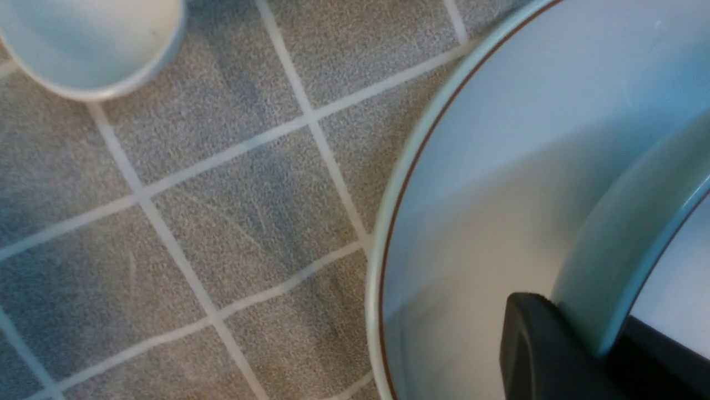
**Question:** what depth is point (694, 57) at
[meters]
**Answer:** It's about 0.143 m away.

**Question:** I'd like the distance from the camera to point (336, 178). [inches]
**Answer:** I'd say 5.4 in.

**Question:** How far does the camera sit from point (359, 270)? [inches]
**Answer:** Roughly 5.7 in from the viewpoint.

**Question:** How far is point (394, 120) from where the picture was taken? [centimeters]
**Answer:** Close to 13.8 cm.

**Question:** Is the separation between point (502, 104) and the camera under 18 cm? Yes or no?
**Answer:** Yes.

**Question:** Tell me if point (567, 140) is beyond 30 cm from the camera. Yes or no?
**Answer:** No.

